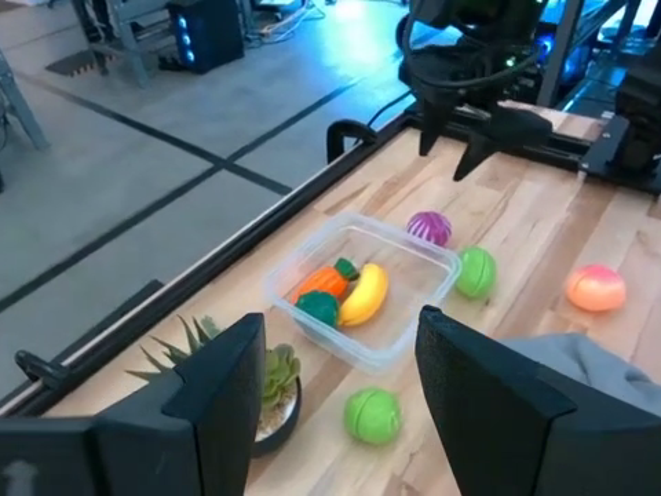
[request] To center the gripper on the yellow banana at (361, 305), go left or right?
(A) right (B) left
[reply] A
[request] how much further forward from fingertips to the carrot at (329, 280)
(A) 1391 millimetres (B) 201 millimetres (C) 383 millimetres (D) 730 millimetres
[reply] C
